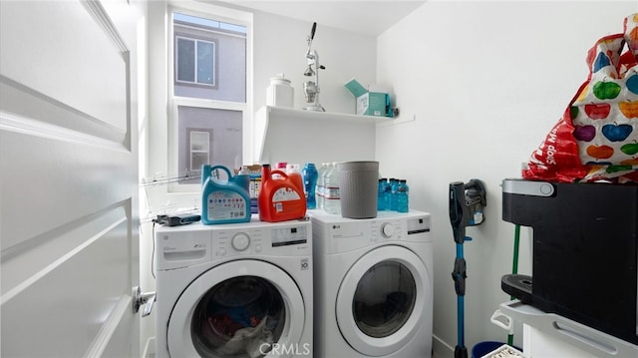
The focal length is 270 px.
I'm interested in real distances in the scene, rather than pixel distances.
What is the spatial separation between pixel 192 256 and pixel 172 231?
0.14 metres

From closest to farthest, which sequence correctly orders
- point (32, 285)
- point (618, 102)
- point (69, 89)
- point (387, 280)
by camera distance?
point (32, 285) → point (69, 89) → point (618, 102) → point (387, 280)

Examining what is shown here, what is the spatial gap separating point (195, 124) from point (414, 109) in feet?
5.66

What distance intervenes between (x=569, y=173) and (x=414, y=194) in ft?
4.91

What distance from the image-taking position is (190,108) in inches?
82.2

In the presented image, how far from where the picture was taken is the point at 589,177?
0.66 meters

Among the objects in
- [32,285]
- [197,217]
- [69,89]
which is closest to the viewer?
[32,285]

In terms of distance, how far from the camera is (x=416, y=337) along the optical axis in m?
1.55

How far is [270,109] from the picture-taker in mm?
1978

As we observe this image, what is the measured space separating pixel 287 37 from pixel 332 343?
223 centimetres

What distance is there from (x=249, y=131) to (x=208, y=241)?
1.25 meters

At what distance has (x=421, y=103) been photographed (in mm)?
2078

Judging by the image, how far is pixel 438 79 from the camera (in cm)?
193

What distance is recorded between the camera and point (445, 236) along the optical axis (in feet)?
6.23

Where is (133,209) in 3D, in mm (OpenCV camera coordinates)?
(-530, 88, 769)

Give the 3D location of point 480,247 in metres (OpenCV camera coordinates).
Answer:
(0.98, 0.42, 1.63)

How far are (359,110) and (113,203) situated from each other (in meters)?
2.08

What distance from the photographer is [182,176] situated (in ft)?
6.69

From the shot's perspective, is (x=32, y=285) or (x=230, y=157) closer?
(x=32, y=285)

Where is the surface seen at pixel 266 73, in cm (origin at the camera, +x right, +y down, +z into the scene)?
(-43, -86, 220)

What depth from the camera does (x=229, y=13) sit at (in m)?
2.15

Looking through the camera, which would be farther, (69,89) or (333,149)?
(333,149)
